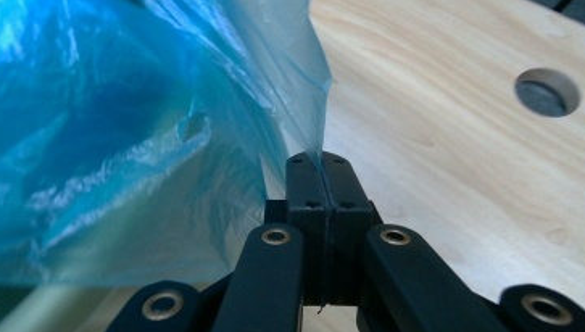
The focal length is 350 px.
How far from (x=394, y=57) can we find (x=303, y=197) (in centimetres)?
27.9

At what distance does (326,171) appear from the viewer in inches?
3.84

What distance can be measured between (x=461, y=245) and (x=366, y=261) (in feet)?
0.701

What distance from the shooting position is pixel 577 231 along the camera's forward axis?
25.3 centimetres

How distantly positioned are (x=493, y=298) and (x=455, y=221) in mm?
56

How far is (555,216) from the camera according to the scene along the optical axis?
0.258 m

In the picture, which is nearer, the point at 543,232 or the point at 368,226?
the point at 368,226

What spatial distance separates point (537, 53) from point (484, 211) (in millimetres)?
162

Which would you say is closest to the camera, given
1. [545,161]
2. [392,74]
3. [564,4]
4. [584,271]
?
[584,271]

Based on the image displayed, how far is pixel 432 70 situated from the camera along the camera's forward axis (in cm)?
31.6

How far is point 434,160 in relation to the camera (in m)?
0.282

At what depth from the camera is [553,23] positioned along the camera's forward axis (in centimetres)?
32.8

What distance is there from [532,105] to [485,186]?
0.289 feet

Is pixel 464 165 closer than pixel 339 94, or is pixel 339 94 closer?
pixel 464 165

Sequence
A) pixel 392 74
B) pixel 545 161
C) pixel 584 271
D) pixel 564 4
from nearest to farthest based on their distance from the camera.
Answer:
pixel 584 271
pixel 545 161
pixel 392 74
pixel 564 4

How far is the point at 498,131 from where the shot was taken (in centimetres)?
28.8

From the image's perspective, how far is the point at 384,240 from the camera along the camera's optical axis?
7.1 cm

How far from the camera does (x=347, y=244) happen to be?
3.13 inches

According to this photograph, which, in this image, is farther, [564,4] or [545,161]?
[564,4]

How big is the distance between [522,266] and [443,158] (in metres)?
0.092

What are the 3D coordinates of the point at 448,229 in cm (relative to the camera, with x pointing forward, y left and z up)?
(25.9, -11.4, -4.6)

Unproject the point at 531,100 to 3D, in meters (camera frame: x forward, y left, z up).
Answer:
(0.298, -0.199, 0.055)

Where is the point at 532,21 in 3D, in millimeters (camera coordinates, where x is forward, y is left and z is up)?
(331, -222, 134)
